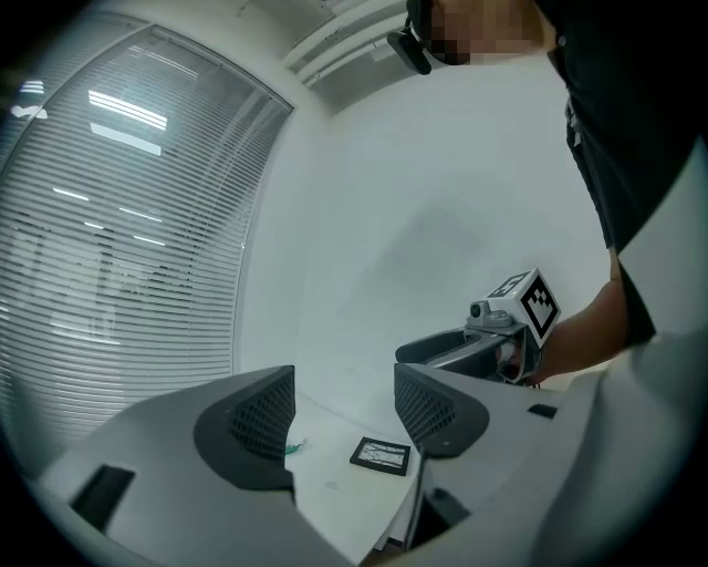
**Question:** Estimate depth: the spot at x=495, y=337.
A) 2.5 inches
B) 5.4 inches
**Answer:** B)

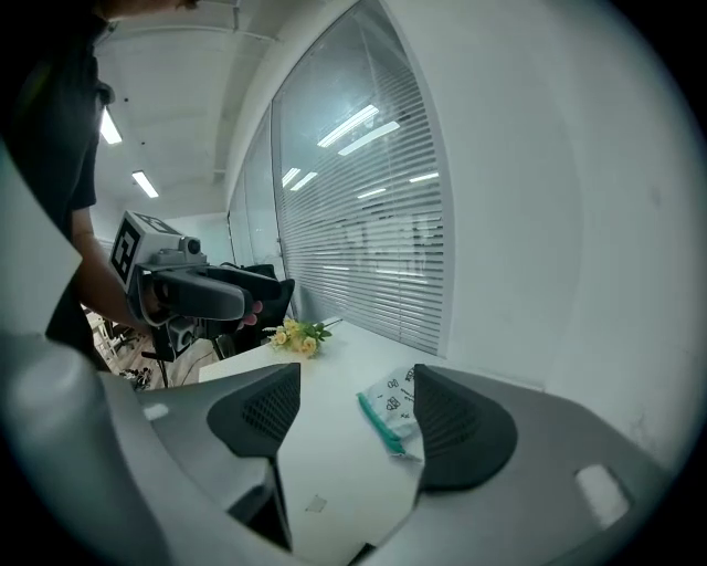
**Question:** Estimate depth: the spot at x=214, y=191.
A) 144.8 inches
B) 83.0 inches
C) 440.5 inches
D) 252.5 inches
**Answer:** A)

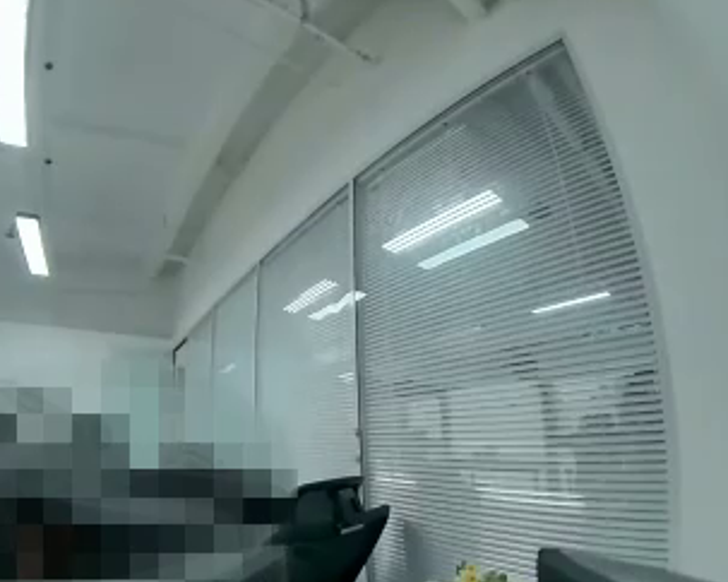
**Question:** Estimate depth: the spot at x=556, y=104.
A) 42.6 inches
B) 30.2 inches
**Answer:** A)

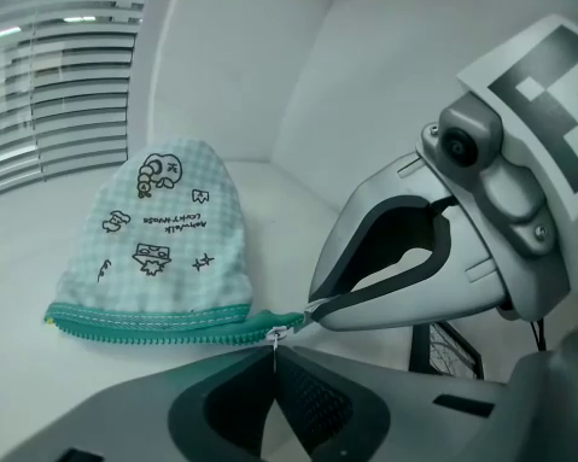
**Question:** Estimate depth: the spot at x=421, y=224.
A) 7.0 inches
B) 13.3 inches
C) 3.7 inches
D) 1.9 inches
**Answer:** C)

